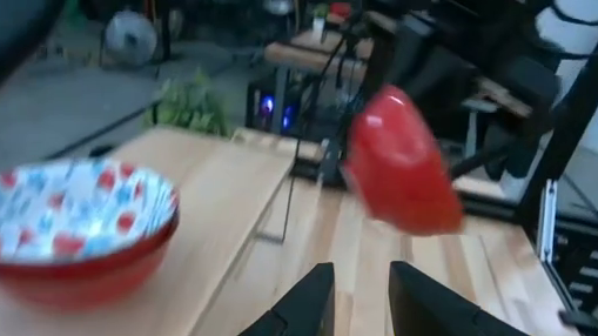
the patterned bowl near (54,213) forward separation from fingertips along the approach axis:
149 mm.
the patterned bowl near (54,213) left/right from fingers:
Left: 202 mm.
